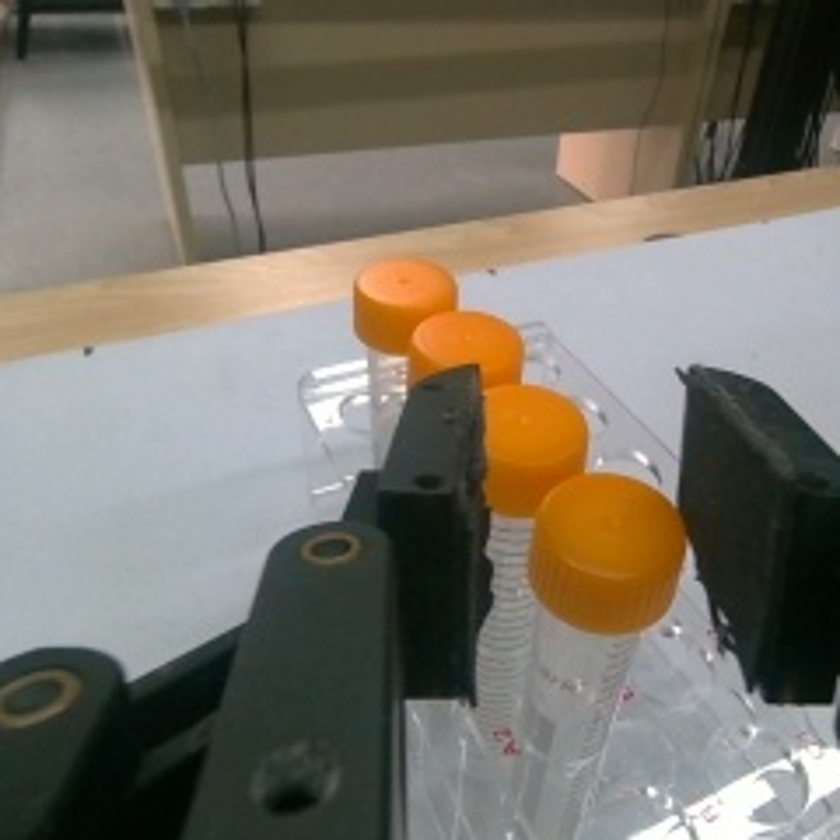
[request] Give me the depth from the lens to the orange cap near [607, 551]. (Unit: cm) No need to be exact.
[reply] 10 cm.
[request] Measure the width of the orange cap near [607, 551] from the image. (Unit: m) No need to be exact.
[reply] 0.02 m.
